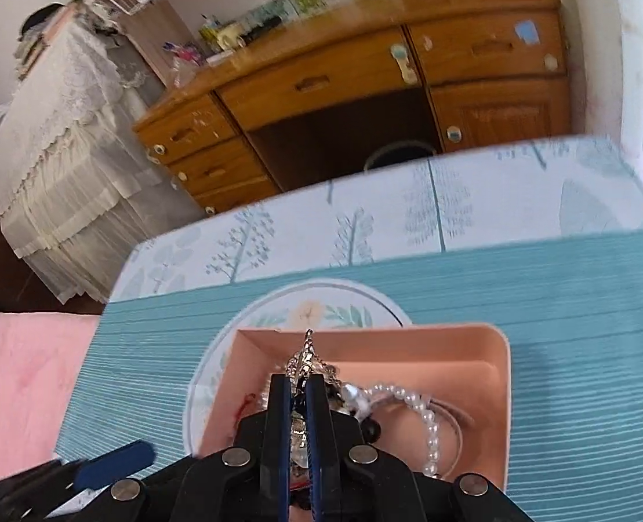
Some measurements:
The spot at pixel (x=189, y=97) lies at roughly 32.5in from the camera.
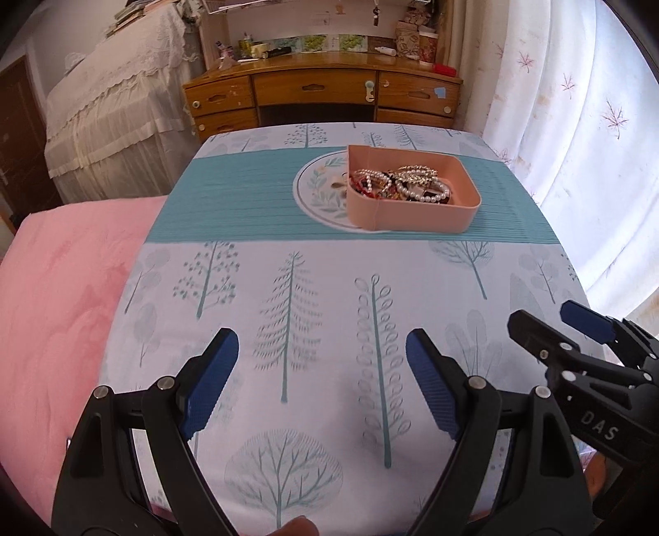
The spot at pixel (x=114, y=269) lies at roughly 17.7in from the camera.
